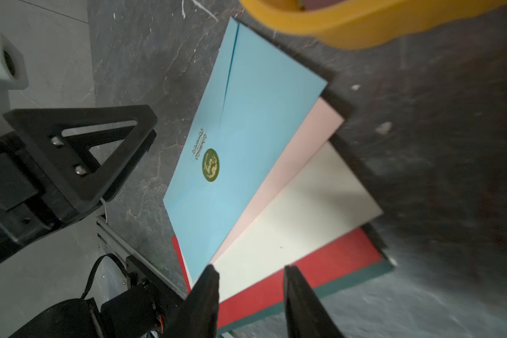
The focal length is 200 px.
The planar move that aligns the end effector with the pink envelope at (323, 120) is 4 cm right and 5 cm up.
Distance from the fingertips to the light blue envelope at (263, 92): 12 cm.
The axial distance from the jaws to the pink envelope at (323, 120) is 6 cm.
